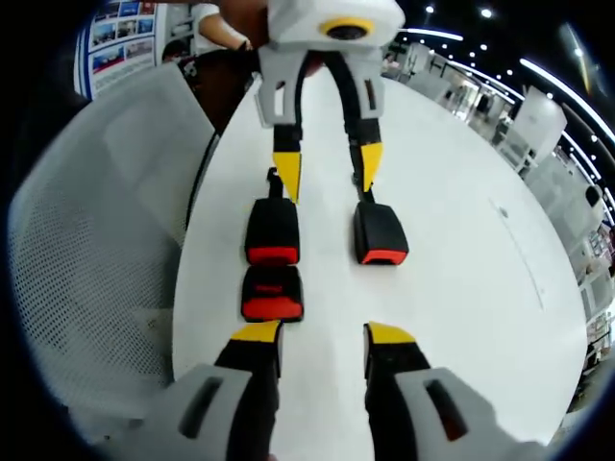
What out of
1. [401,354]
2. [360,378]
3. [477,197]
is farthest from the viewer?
[477,197]

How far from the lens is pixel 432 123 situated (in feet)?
1.948

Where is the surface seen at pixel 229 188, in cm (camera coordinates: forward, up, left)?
(25.0, 6.2, 11.5)

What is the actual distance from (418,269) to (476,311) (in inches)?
4.10

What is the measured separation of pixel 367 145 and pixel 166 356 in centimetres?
26.4

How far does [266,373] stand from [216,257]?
0.508ft

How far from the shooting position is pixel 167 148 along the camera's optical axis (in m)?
0.203

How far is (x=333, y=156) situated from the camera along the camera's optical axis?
0.321 metres

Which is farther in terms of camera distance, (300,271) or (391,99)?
(391,99)

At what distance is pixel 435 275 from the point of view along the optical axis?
207mm

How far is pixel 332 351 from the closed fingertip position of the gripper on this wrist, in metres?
0.047

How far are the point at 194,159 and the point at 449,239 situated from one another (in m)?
0.401

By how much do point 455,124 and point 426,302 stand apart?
101.7 cm

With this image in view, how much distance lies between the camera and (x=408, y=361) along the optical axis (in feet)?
0.209

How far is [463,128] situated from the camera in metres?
0.727

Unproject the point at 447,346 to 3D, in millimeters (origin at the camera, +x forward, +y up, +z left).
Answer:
(157, -117, -140)

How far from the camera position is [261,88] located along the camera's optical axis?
0.371 ft

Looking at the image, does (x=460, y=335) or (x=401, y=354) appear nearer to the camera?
(x=401, y=354)

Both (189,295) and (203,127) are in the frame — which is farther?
(203,127)

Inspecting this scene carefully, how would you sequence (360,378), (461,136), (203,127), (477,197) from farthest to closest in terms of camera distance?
(461,136), (477,197), (203,127), (360,378)

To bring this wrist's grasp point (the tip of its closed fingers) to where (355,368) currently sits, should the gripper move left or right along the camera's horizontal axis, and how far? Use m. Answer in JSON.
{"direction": "right", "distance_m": 0.030}

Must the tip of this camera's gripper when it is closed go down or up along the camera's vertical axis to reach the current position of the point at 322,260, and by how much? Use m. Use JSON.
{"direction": "up", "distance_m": 0.036}

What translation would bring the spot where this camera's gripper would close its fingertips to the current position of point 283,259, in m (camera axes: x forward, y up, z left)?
(0.054, 0.040, 0.031)

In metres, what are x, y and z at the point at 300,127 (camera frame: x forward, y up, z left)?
(0.138, 0.081, 0.011)

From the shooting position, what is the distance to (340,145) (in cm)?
34.7

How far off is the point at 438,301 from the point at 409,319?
4.7 centimetres

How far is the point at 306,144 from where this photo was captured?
33.5cm
